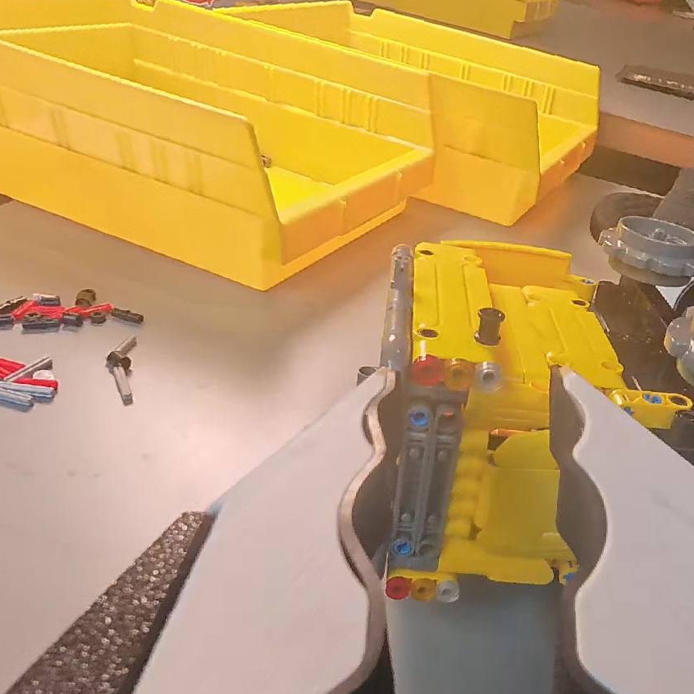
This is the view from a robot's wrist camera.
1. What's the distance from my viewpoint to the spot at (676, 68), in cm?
The spot at (676, 68) is at a depth of 101.3 centimeters.
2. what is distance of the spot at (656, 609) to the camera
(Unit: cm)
From the viewpoint of this photo, the spot at (656, 609) is 6.9 centimeters away.
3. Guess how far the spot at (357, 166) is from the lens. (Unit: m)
The camera sees the spot at (357, 166) at a depth of 0.575 meters.
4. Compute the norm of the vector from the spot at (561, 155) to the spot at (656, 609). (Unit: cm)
Straight-line distance, the spot at (561, 155) to the spot at (656, 609): 55.7 centimeters.
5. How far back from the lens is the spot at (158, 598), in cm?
From where the picture was taken, the spot at (158, 598) is about 8.4 centimeters away.
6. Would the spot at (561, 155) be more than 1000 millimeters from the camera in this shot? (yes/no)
no
